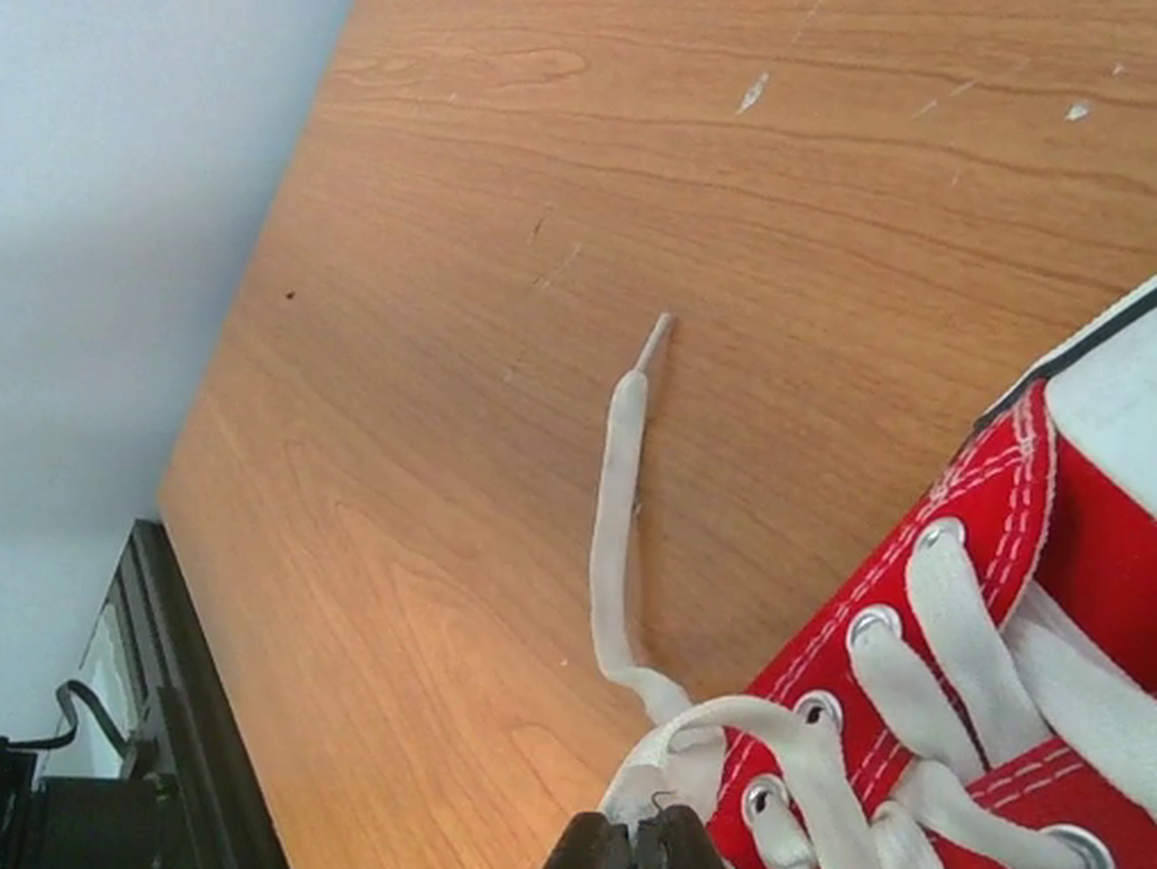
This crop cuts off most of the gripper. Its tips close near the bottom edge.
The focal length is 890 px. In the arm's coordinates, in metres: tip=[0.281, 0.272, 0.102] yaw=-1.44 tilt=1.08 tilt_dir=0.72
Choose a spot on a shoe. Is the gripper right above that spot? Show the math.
Shoe: at (1022, 806)
Where the gripper would land: (827, 861)
Gap right in the image ≈ 0.024 m
Gap up in the image ≈ 0.006 m
Image right, in the arm's axes = (cos(yaw), sin(yaw)) = (cos(-1.44), sin(-1.44)) = (0.130, -0.991)
Image up, in the arm's axes = (-sin(yaw), cos(yaw)) = (0.991, 0.130)
Move = gap right * image right + gap up * image up = 0.024 * (0.130, -0.991) + 0.006 * (0.991, 0.130) = (0.009, -0.023) m
New position = tip + move = (0.281, 0.272) + (0.009, -0.023) = (0.290, 0.249) m
Distance to move = sqrt(0.009^2 + (-0.023)^2) = 0.025 m
Lined up (within 0.02 m)? 0.025 >= 0.02, so no
